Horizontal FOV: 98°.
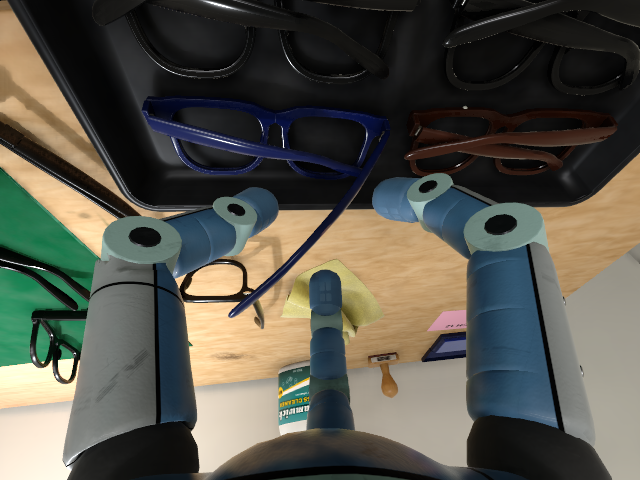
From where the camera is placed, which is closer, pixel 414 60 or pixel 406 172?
pixel 414 60

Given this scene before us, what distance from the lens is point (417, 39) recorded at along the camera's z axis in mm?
150

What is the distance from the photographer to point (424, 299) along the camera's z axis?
395mm

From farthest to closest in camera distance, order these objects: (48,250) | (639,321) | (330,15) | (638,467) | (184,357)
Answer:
1. (639,321)
2. (638,467)
3. (48,250)
4. (330,15)
5. (184,357)

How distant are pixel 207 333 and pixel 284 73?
37.4 cm

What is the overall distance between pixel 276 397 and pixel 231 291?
39.9cm

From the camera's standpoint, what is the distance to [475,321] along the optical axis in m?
0.060

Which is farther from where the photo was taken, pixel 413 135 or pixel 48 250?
pixel 48 250

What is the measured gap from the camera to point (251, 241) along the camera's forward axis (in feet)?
0.870

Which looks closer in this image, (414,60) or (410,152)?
(414,60)

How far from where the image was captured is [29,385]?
503mm

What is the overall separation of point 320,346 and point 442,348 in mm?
484

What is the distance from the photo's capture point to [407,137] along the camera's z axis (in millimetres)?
194

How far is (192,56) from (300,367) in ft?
1.704

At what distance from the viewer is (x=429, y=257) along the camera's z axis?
315 millimetres

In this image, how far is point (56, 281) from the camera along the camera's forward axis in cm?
28.0

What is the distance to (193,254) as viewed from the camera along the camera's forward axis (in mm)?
82

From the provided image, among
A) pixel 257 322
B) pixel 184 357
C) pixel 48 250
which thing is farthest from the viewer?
pixel 257 322

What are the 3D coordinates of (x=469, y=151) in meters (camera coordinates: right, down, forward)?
(0.096, -0.057, 0.178)

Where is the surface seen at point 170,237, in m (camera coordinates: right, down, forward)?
(-0.041, -0.001, 0.076)

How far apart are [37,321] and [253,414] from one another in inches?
16.99

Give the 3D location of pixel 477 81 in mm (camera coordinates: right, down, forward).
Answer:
(94, -95, 166)
